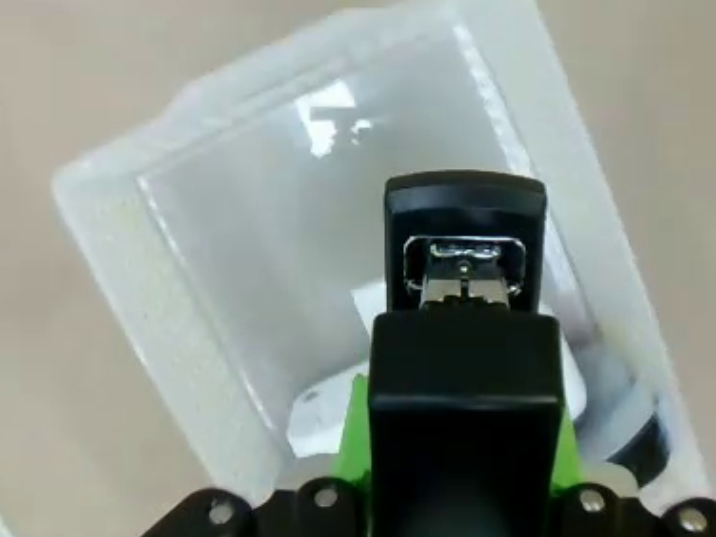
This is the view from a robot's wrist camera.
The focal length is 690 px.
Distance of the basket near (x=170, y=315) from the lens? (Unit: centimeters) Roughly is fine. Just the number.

33

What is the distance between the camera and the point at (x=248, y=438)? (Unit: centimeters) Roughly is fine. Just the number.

35

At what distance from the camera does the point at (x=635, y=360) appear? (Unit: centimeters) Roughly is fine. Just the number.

30

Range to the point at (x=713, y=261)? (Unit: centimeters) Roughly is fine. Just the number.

36

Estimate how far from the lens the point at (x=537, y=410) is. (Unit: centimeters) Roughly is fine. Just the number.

9

